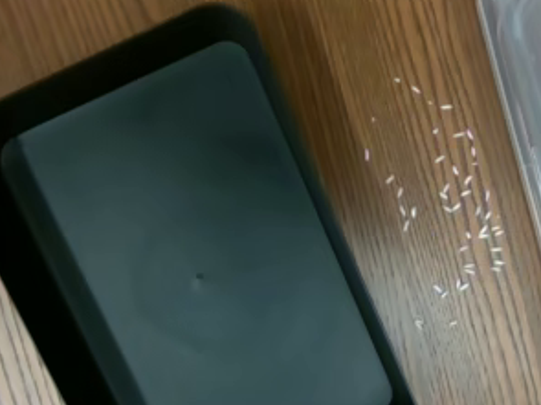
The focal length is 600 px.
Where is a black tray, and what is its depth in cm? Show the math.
Pixel: (149, 209)
Opposite edges: (35, 342), (330, 215)
Apparent size = sqrt((330 - 35)^2 + (342 - 215)^2) = 321 px
True size: about 19.1 cm
Distance = focal length * true size / apparent size = 600 * 19.1 / 321 = 35.7 cm
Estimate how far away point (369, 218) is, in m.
0.367
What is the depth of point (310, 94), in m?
0.356
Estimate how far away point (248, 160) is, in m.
0.360
